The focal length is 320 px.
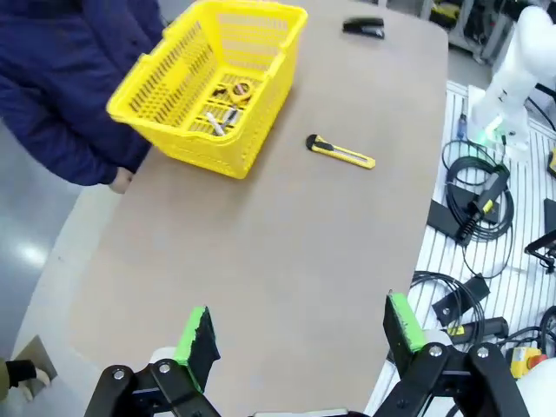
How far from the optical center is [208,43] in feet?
2.101

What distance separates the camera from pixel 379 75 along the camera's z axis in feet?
2.272

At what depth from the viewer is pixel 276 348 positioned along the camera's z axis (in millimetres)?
489

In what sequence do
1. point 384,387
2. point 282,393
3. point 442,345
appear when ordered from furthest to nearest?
point 384,387 > point 282,393 > point 442,345

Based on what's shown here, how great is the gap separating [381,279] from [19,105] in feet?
2.654

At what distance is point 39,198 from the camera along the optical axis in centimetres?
174.1

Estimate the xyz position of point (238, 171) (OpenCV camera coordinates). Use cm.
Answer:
(-6.9, -7.2, 56.8)

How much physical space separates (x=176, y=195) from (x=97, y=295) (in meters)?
0.265

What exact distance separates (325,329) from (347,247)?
0.150 metres

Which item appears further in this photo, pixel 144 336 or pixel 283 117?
pixel 283 117

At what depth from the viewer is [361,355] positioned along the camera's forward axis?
18.59 inches

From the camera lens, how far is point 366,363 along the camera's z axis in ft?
1.530

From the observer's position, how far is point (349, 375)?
1.512ft

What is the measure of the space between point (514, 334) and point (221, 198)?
2.368 ft

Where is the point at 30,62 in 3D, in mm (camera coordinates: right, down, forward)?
(-493, -299, 438)

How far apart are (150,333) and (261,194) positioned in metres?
0.337

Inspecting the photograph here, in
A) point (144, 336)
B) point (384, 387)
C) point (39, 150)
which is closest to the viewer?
point (144, 336)

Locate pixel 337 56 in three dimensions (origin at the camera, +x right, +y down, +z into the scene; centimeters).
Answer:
(15.6, -39.2, 72.6)

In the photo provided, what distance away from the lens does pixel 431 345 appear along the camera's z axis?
0.304 ft

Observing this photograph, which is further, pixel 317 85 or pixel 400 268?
pixel 317 85

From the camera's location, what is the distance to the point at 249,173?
0.618 meters

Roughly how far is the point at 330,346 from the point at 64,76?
2.459ft

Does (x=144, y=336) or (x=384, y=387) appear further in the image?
(x=384, y=387)
